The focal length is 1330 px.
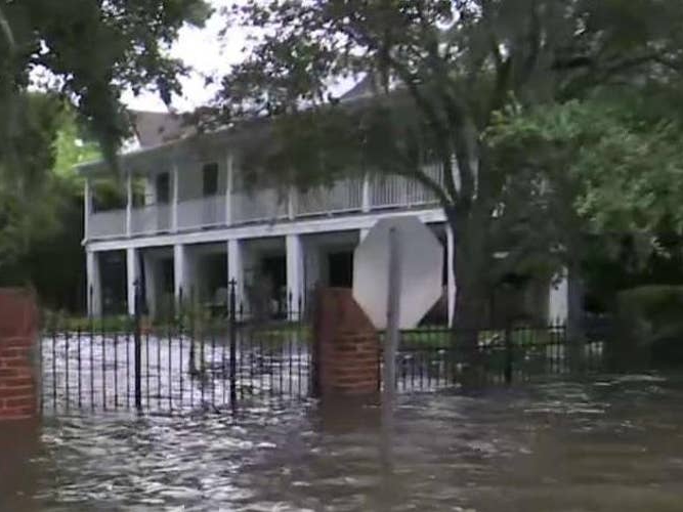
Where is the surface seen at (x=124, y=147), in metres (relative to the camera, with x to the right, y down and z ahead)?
(-2.32, -1.15, 14.17)

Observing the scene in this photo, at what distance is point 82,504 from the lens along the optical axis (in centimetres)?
818

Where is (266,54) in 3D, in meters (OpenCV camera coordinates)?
(-1.02, -2.74, 18.06)

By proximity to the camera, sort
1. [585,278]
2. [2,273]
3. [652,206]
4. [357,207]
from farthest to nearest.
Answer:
[2,273] → [357,207] → [585,278] → [652,206]

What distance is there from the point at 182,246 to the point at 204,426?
24.9 m

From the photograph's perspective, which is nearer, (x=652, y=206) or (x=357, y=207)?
(x=652, y=206)

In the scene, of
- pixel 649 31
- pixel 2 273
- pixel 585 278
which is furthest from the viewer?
pixel 2 273

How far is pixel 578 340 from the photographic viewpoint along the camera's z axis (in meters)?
18.2

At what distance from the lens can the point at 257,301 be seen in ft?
64.7

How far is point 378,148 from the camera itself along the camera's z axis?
1792cm

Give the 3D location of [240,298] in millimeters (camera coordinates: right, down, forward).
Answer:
(-2512, 1053, 32845)

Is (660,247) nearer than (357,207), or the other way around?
(660,247)

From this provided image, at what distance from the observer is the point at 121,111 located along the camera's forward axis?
1234 cm

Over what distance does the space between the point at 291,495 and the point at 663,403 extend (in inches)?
260

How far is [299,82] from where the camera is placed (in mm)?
17953

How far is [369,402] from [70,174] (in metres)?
33.2

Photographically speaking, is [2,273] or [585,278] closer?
[585,278]

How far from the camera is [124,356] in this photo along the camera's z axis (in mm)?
22080

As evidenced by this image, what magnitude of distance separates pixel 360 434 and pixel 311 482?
8.14 feet

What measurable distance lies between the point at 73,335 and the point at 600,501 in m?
12.5

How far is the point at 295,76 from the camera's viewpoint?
58.7 ft

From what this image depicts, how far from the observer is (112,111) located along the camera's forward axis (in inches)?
470

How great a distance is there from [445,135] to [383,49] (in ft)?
4.64
